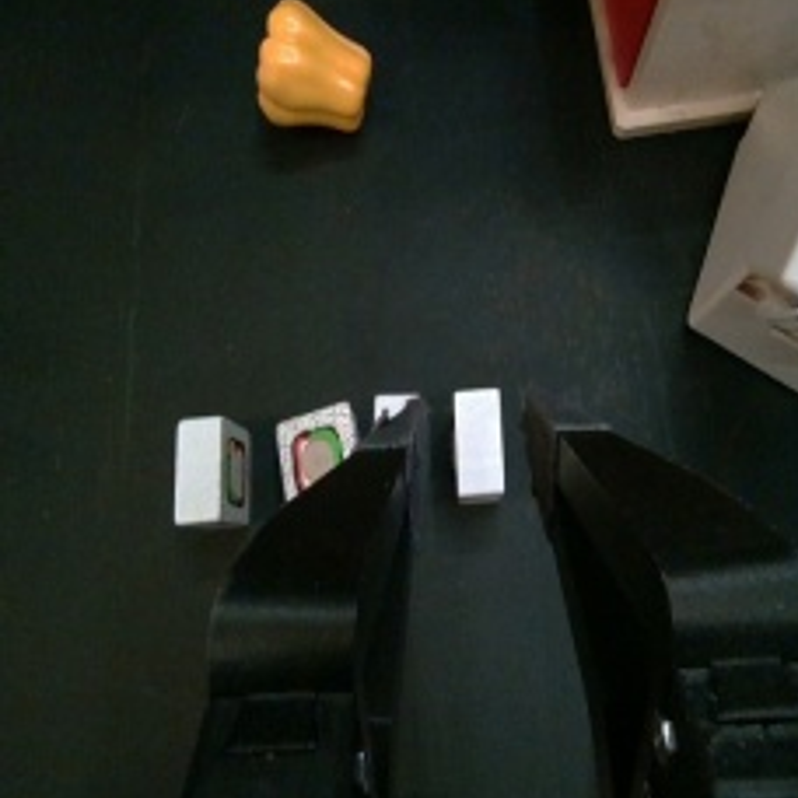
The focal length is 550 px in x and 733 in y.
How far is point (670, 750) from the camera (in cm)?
7.6
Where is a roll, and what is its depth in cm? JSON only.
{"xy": [313, 446], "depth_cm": 26.7}
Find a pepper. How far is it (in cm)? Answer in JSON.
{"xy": [313, 68], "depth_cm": 29.7}
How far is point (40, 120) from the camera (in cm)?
33.2
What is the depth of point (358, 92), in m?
0.31
